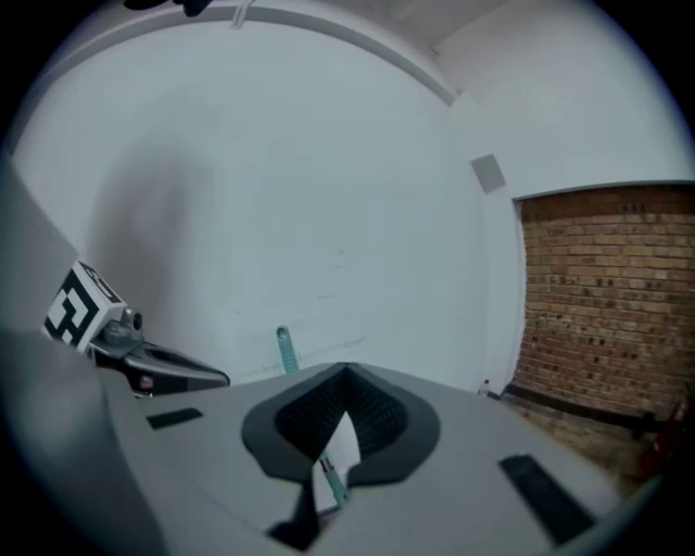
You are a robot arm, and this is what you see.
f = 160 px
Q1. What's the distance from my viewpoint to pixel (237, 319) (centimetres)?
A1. The depth is 25.0 cm.

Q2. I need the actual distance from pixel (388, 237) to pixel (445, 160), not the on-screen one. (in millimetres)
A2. Somewhere around 556 mm.

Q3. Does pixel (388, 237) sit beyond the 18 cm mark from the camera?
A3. yes

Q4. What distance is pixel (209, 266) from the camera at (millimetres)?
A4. 227 mm or so.

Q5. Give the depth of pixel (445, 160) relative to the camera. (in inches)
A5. Estimated at 22.5 in.

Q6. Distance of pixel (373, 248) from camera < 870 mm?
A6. yes

